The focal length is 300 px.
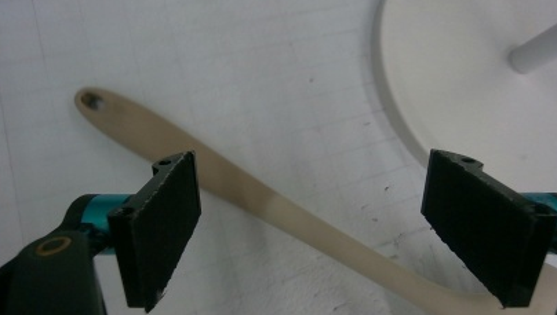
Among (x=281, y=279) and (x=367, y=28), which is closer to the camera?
(x=281, y=279)

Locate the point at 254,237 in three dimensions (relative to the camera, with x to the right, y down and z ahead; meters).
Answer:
(-0.013, 0.043, 0.160)

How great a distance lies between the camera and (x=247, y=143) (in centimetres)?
17.0

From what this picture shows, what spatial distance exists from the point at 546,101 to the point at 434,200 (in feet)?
0.525

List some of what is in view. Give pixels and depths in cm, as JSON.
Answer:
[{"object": "handle", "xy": [264, 197], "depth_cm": 16.4}]

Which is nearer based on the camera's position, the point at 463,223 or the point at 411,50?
the point at 463,223

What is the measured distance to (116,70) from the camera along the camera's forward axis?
16.8 cm

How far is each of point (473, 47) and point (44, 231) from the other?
0.877ft

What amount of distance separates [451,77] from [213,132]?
149 millimetres

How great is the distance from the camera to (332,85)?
0.186 meters

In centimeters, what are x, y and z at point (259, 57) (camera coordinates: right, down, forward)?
(-1.1, -6.2, 18.3)

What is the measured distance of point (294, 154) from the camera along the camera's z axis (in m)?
0.173

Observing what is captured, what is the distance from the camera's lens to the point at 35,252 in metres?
0.054

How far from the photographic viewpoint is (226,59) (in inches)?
7.06

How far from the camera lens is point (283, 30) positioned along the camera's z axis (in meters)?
0.189

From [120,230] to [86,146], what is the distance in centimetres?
12.1

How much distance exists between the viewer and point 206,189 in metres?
0.161
